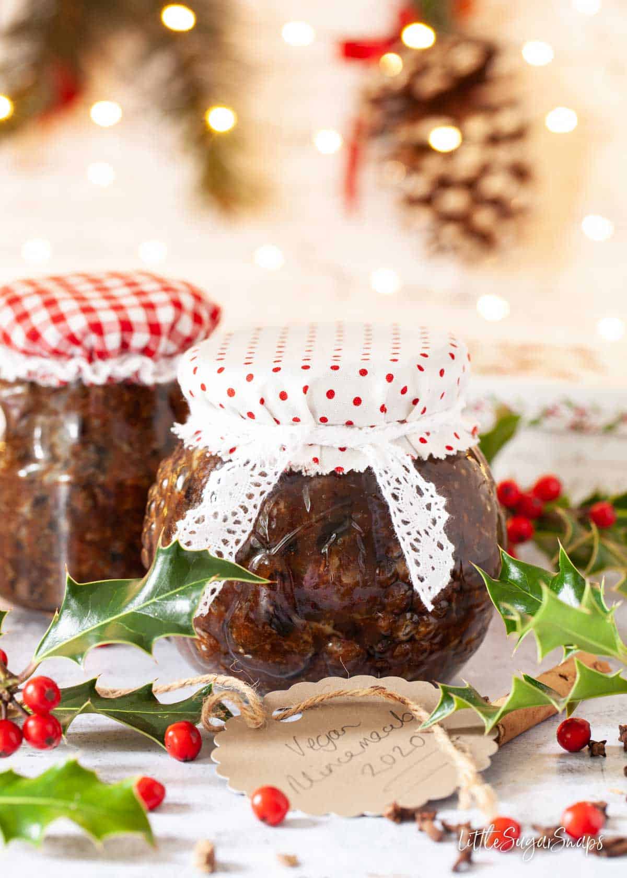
Which is more close to camera, the twine string at x=259, y=719 or the surface at x=31, y=554?
twine string at x=259, y=719
distance the scalloped edge tag at x=349, y=750 and the white polka dot fabric jar cover at x=327, y=426
[centimeters] Just the number.
7.7
What depth would a depth sensor at the camera report for the white polka dot fabric jar cover at x=327, y=426, in centimeters? Just the number.
34.8
